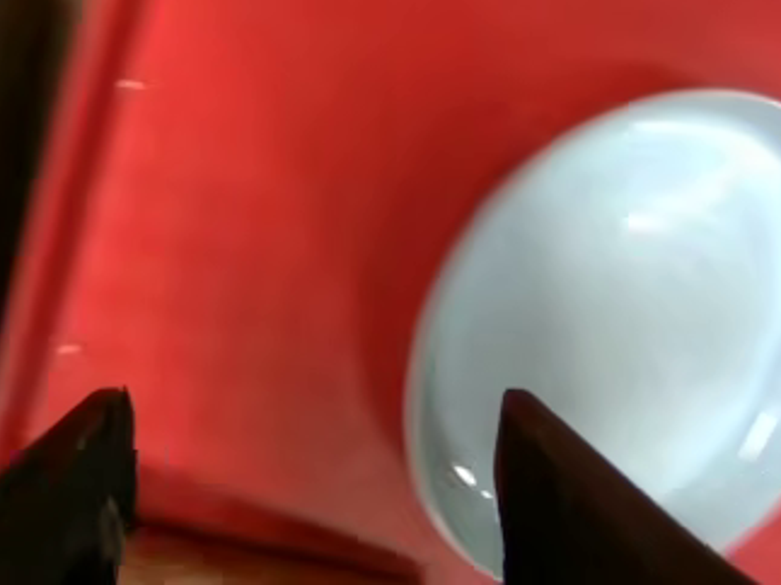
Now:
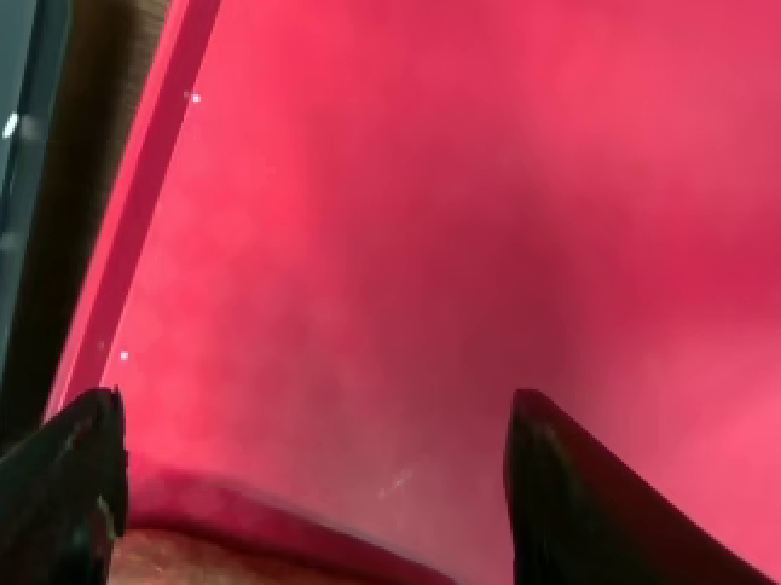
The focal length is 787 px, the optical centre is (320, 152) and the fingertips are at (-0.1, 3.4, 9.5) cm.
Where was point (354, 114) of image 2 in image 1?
[294, 99]
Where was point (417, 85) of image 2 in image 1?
[358, 61]
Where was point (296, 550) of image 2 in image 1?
[258, 540]
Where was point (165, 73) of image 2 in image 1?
[95, 62]
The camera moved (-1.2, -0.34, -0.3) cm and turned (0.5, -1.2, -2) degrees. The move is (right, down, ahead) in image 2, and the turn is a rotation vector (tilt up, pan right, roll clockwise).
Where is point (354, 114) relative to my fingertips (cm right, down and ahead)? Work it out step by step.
Same point in image 1: (294, 99)
Lens distortion: small
Corrected for the turn = (294, 99) rotated by (-0.5, 1.2, 2) degrees = (312, 105)
Parallax in x = 312 − 354 = -42 px
Pixels from centre = 312 − 320 = -8 px
Depth = (focal length × move right − pixels from centre × move ahead) / parallax = (787 × (-1.2) − (-8) × (-0.3)) / (-42) = (-944.4 − 2.4) / (-42) = -946.8 / (-42) = 22.5 cm
Right of the camera = (x − centre x) × depth / focal length = (354 − 320) × 22.5 / 787 = 1.0 cm
Down from the camera = (y − centre y) × depth / focal length = (114 − 152) × 22.5 / 787 = -1.1 cm
From the fingertips = (right, down, depth) − fingertips = (1.0, -1.1, 22.5) − (-0.1, 3.4, 9.5) = (1.1, -4.5, 13.0) cm
Is that point where the fingertips would close? no
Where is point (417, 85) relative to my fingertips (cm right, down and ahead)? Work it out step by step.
Same point in image 1: (358, 61)
Lens distortion: small
Corrected for the turn = (358, 61) rotated by (-0.5, 1.2, 2) degrees = (378, 70)
Parallax in x = 378 − 417 = -39 px
Pixels from centre = 378 − 320 = 58 px
Depth = (focal length × move right − pixels from centre × move ahead) / parallax = (787 × (-1.2) − 58 × (-0.3)) / (-39) = (-944.4 − (-17.4)) / (-39) = -927 / (-39) = 23.8 cm
Right of the camera = (x − centre x) × depth / focal length = (417 − 320) × 23.8 / 787 = 2.9 cm
Down from the camera = (y − centre y) × depth / focal length = (85 − 152) × 23.8 / 787 = -2.0 cm
From the fingertips = (right, down, depth) − fingertips = (2.9, -2.0, 23.8) − (-0.1, 3.4, 9.5) = (3.0, -5.4, 14.3) cm
Is that point where the fingertips would close? no
